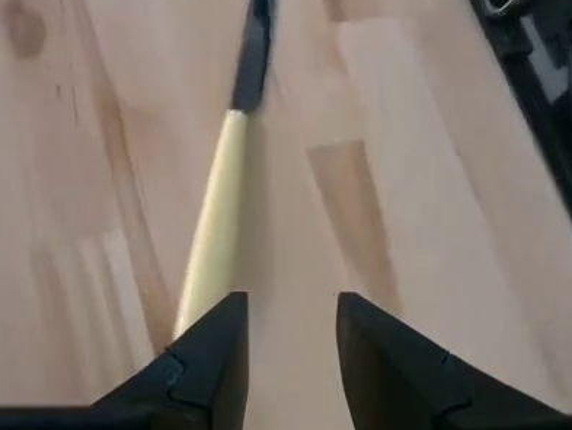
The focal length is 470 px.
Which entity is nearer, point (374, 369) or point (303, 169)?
point (374, 369)

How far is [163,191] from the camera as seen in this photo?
212 mm

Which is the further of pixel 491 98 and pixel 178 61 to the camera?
pixel 491 98

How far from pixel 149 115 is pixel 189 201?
0.047 metres

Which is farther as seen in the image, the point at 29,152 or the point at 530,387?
the point at 530,387

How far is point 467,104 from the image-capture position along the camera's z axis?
270 mm

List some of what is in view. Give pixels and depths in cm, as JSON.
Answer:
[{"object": "cream handle", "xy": [211, 219], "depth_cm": 20.2}]

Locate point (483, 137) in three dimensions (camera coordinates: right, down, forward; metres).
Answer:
(0.107, -0.042, 0.265)

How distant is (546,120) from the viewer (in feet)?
0.916

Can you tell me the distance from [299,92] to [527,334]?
0.538 feet

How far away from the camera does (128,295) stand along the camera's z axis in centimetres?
19.3

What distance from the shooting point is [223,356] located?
0.072 metres

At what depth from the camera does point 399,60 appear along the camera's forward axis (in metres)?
0.268

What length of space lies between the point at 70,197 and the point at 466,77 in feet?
0.723

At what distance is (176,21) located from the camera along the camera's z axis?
24.2 cm

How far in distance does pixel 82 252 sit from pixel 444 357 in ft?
0.537

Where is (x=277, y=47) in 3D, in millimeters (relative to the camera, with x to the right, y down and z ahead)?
(-5, -88, 251)

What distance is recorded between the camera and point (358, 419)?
0.090 meters
